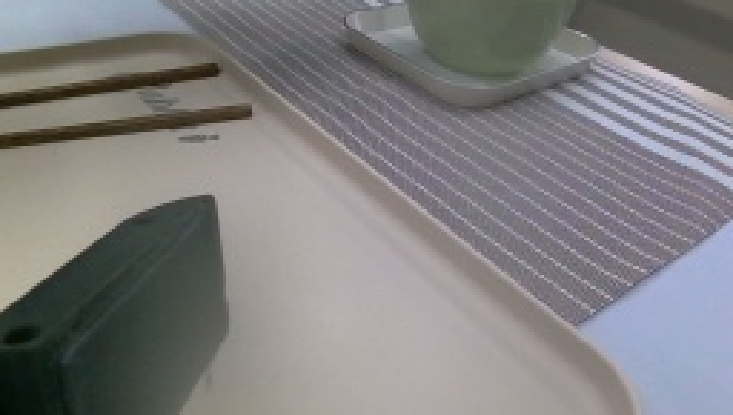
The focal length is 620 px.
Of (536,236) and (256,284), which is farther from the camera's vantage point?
(536,236)

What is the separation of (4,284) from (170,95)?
15.6cm

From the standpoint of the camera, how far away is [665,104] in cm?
39.9

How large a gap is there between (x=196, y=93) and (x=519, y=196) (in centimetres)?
19.8

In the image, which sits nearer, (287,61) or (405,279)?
(405,279)

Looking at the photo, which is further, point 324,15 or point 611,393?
point 324,15

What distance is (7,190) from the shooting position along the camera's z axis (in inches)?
11.51

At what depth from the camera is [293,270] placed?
25.3 centimetres

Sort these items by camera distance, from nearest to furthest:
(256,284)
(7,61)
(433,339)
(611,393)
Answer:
(611,393)
(433,339)
(256,284)
(7,61)

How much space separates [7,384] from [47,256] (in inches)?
8.61

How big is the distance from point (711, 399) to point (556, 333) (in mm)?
58

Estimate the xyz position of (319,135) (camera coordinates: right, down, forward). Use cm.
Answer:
(-2.3, -3.7, 32.5)

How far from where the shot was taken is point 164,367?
7.7 centimetres

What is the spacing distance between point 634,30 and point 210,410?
1.505 meters

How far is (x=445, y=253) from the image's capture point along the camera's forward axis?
0.842 ft

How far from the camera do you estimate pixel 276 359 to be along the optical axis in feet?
0.717

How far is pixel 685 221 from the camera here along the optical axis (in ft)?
0.948

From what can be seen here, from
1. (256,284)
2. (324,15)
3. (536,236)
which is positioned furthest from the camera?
(324,15)

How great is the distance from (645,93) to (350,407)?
1.063ft

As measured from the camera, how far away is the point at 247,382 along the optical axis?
211mm

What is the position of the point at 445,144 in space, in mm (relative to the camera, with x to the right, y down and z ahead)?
(45, -35, 343)

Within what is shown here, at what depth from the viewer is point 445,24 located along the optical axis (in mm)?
383

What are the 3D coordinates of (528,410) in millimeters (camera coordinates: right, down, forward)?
(53, 66, 199)
